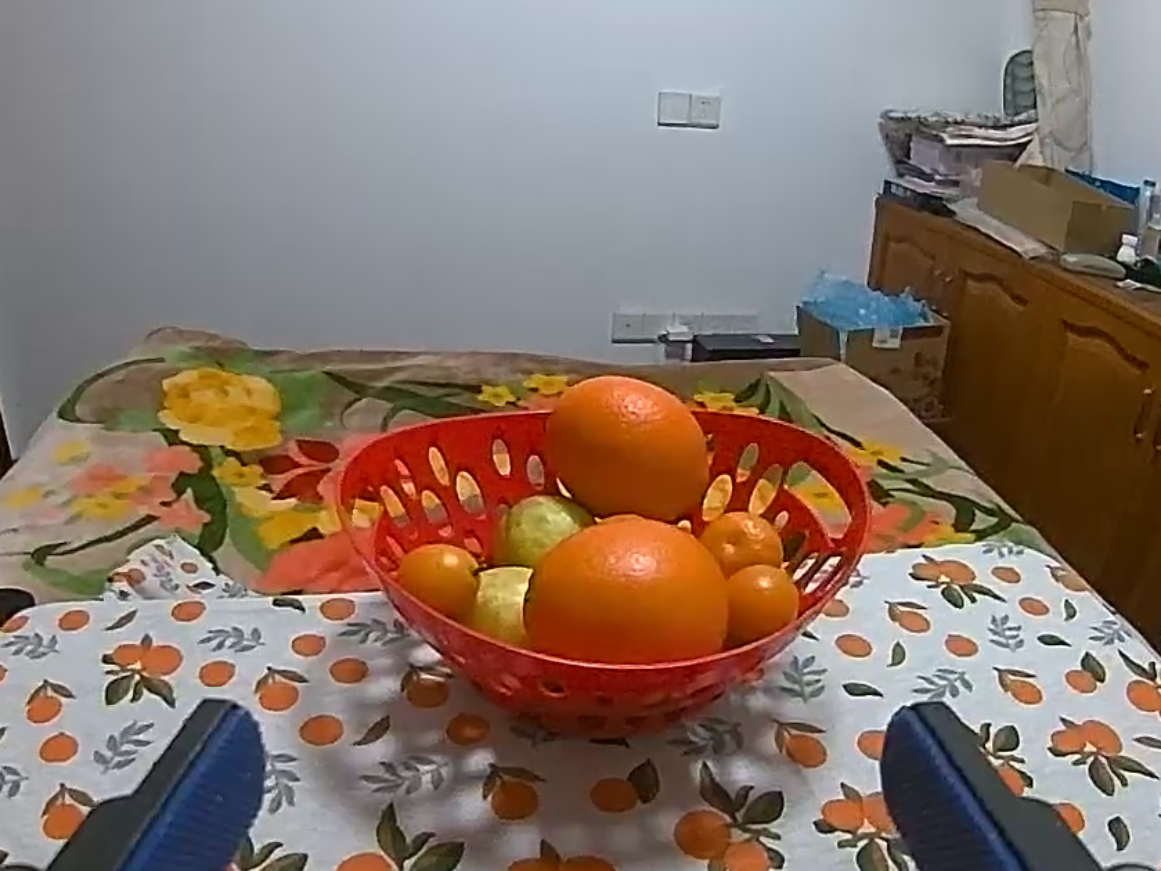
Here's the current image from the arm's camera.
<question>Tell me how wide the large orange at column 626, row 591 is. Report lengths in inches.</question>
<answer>3.1</answer>
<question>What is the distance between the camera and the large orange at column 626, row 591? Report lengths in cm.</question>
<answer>32.4</answer>
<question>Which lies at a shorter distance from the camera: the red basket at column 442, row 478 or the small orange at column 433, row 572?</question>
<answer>small orange</answer>
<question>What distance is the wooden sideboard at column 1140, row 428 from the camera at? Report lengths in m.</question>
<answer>1.366</answer>
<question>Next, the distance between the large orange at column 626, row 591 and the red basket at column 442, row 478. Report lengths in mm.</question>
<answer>176</answer>
